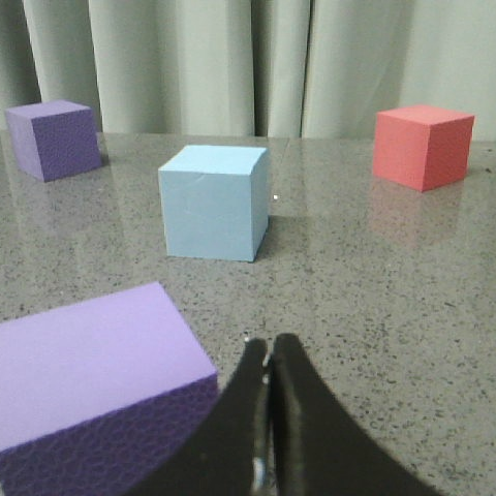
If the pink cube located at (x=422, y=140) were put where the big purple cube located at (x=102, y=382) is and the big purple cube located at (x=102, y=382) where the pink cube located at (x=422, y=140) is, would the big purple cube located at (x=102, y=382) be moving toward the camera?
No.
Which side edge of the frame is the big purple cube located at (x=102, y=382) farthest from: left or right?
Right.
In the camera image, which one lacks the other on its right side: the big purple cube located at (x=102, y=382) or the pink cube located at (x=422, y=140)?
The pink cube.
